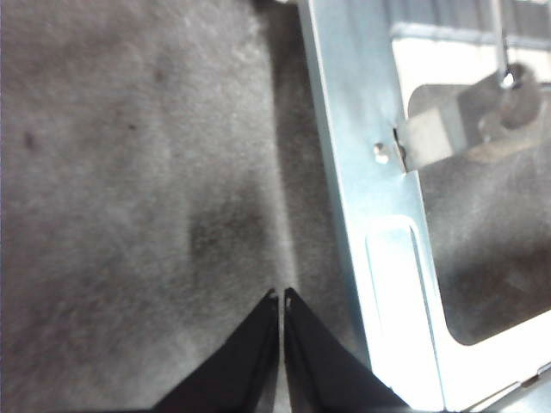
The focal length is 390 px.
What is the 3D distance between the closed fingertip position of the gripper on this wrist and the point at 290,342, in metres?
0.030

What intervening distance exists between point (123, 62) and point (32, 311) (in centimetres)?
8.1

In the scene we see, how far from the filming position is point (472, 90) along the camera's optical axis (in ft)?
0.352

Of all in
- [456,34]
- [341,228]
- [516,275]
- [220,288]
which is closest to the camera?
[341,228]

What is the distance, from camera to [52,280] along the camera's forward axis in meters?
0.113

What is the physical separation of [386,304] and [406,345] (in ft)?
0.047

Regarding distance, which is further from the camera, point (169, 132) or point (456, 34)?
point (456, 34)

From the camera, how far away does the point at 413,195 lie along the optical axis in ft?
0.399

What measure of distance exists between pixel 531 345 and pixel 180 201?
0.443 feet

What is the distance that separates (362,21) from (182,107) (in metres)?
0.065

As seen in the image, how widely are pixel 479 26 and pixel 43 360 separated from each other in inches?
8.07

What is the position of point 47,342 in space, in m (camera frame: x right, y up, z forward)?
(-0.066, -0.038, 0.111)

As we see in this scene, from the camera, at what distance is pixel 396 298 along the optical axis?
0.378 feet

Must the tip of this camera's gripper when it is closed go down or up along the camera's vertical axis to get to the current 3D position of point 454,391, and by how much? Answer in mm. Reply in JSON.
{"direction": "down", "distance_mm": 28}

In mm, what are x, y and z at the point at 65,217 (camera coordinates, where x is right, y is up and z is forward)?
(-64, -3, 116)

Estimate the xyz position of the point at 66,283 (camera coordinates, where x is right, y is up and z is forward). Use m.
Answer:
(-0.063, -0.022, 0.114)

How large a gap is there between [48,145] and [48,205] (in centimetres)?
1.8

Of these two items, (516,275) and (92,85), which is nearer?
(92,85)

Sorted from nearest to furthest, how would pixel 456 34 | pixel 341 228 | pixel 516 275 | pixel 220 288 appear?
pixel 341 228, pixel 220 288, pixel 456 34, pixel 516 275

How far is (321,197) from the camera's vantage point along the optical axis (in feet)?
0.515

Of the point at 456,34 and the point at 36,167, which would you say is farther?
the point at 456,34

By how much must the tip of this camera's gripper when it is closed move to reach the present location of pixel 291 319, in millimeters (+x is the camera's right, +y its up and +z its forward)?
(1, 2, -26)

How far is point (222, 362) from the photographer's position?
81 millimetres

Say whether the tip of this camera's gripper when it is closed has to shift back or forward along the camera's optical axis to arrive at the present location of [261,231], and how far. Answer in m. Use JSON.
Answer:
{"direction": "forward", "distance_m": 0.020}

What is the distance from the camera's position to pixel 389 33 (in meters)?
0.127

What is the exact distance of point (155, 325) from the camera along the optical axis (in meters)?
0.124

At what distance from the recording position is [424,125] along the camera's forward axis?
116 mm
